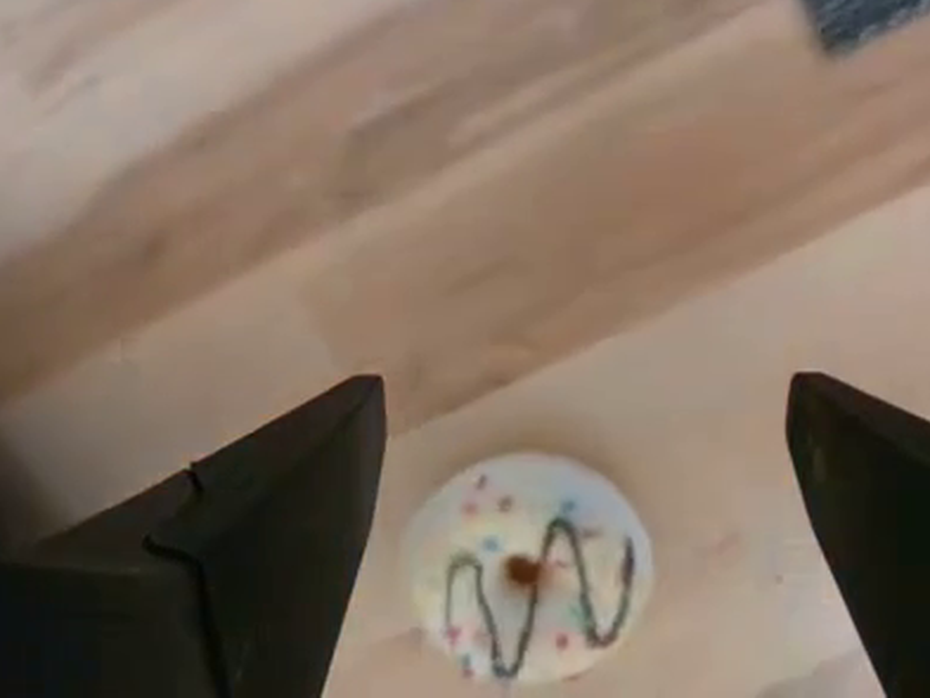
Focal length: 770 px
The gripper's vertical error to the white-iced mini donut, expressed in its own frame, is 6.5 cm down.
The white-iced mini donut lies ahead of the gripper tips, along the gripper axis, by 4.5 cm.
